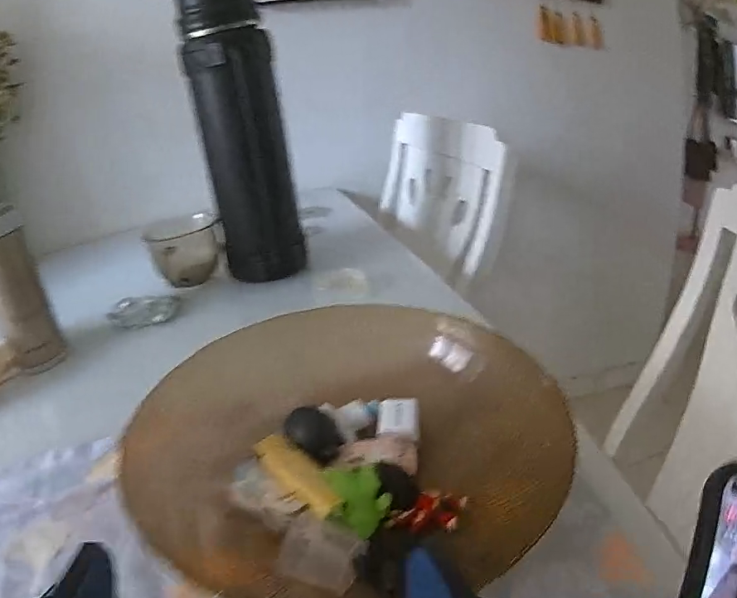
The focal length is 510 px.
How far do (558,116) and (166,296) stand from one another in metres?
1.062

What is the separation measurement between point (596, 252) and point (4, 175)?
1.502m

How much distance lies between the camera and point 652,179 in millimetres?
1365

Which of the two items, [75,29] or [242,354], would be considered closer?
[242,354]

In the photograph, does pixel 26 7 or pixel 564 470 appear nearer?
pixel 564 470

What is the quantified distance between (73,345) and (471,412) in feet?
1.532

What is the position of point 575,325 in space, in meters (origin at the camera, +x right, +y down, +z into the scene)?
(0.647, 0.053, 1.503)

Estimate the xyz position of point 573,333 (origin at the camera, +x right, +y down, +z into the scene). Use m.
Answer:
(0.642, 0.076, 1.512)

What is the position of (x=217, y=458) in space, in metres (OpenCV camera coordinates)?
(-0.102, 0.108, 0.325)

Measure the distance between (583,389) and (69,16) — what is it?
1.755 m

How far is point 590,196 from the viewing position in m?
1.322

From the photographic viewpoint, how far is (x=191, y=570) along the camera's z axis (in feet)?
0.680

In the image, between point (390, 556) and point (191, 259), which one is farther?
point (191, 259)

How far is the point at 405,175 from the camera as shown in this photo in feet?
3.142

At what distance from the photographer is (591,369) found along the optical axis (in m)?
1.610

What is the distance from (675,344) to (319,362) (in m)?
0.476

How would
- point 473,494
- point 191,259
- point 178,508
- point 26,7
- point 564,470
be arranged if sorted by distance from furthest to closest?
point 26,7, point 191,259, point 473,494, point 178,508, point 564,470

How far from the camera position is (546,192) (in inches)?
50.22

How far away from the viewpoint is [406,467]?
12.63 inches

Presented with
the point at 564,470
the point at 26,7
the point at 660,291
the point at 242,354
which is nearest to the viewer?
the point at 564,470

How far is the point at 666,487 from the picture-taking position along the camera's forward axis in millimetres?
571

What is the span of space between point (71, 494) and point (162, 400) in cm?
11.5

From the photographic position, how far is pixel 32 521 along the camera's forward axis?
0.290 meters
